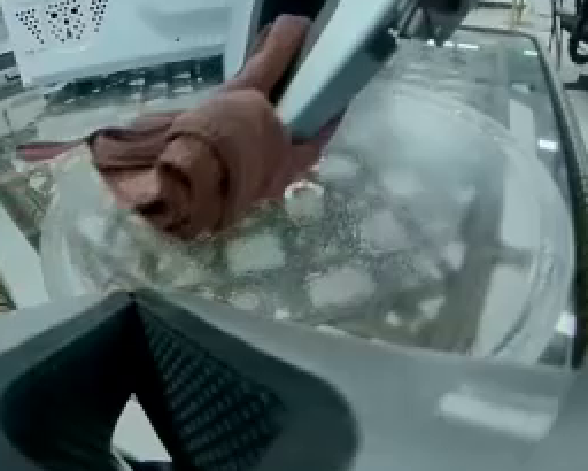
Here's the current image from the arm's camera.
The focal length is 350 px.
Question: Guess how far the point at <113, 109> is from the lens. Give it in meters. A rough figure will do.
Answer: ~0.32 m.

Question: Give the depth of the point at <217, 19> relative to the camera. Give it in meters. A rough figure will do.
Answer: ~0.31 m.

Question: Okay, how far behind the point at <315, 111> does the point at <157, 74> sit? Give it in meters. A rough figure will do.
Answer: ~0.21 m.

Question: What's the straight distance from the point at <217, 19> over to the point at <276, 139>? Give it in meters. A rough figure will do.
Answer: ~0.24 m.

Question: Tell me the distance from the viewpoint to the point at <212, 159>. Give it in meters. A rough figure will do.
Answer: ~0.14 m.

